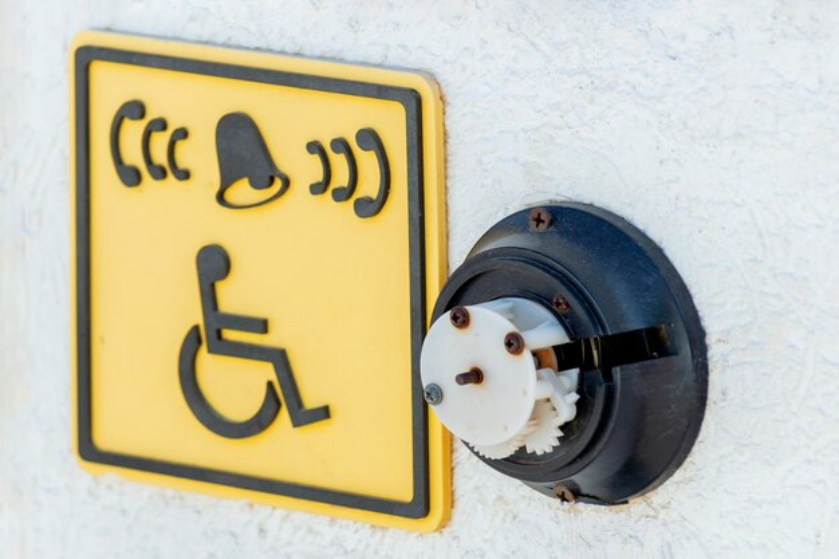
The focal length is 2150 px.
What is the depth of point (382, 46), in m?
0.72
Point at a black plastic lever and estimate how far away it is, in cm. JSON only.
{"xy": [615, 349], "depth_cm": 65.4}
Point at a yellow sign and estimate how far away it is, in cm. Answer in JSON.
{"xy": [256, 275], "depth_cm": 75.7}
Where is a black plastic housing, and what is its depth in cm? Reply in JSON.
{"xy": [599, 302], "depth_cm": 65.8}
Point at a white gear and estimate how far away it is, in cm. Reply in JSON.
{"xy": [503, 380], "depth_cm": 65.2}
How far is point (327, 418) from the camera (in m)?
0.74
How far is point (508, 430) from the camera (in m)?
0.65
